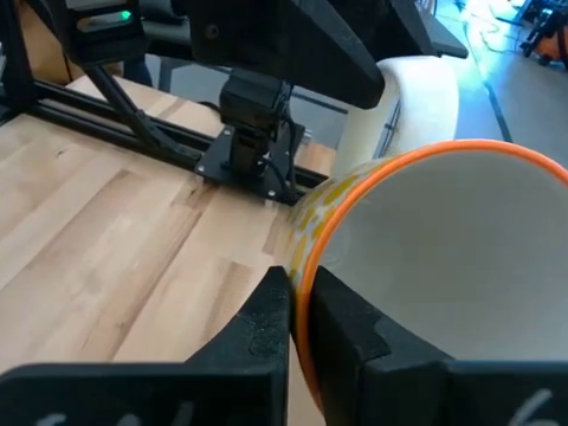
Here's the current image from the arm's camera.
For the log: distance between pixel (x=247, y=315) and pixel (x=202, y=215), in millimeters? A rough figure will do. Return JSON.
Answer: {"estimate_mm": 454}
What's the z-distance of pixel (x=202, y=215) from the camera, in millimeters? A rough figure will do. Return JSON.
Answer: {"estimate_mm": 515}
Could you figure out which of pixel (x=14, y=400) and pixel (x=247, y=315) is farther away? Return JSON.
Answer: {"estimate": "pixel (x=247, y=315)"}
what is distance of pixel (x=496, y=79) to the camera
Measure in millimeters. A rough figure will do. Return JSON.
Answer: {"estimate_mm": 3263}
